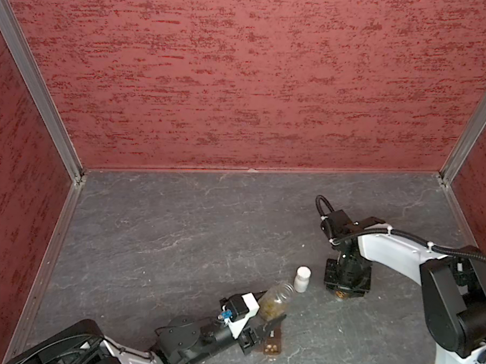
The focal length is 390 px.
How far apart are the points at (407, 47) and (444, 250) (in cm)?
59.5
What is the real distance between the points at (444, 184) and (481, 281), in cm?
80.6
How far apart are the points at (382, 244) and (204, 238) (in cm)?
54.5
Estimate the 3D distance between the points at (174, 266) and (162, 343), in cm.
40.3
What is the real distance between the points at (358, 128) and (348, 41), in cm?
28.2
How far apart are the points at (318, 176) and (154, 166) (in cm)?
53.0
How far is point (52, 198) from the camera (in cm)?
114.7
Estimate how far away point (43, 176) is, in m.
1.09
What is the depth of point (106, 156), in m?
1.23
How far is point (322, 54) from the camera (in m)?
0.95
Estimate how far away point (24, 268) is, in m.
1.01
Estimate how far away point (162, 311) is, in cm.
94.9
